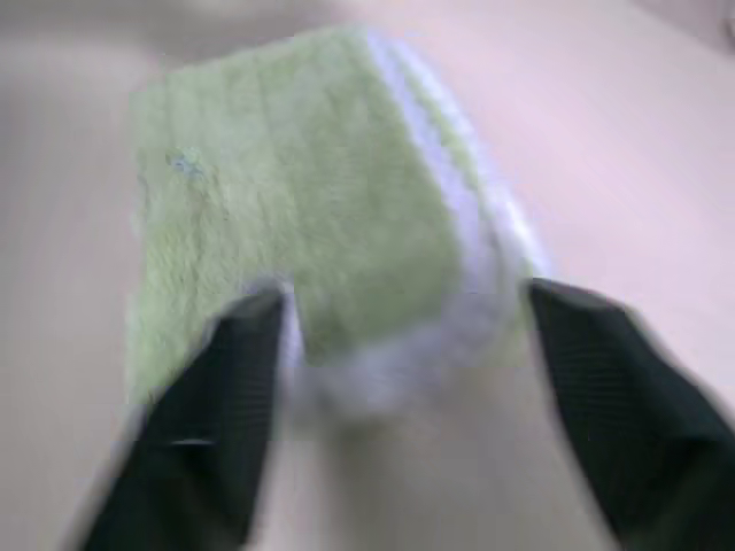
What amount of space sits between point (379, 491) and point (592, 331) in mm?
67

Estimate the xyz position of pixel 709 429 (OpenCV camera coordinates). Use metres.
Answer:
(0.047, 0.021, 0.061)

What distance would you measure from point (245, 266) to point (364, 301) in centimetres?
3.7

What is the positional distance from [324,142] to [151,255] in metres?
0.069

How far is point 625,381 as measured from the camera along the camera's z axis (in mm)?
68

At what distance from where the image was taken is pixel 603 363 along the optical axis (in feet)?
0.238

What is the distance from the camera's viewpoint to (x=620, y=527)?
0.220 feet

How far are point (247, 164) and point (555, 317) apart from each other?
0.115 meters

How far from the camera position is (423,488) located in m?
0.114

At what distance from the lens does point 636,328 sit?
0.073 metres

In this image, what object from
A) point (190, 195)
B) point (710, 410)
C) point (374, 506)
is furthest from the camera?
point (190, 195)

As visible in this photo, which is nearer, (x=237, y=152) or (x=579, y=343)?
(x=579, y=343)

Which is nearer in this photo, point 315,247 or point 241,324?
point 241,324

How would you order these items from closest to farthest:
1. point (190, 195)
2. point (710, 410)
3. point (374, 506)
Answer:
point (710, 410) → point (374, 506) → point (190, 195)

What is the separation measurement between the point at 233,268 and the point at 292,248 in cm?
1.8

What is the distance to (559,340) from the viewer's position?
86 mm

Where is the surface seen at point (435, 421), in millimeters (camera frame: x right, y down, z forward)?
(20, 39, 122)

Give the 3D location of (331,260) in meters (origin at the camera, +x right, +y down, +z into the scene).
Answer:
(-0.009, -0.004, 0.132)

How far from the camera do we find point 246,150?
0.163 metres

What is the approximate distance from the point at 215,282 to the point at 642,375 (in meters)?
0.107

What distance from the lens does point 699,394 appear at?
0.208ft

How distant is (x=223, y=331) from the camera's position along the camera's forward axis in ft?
0.247
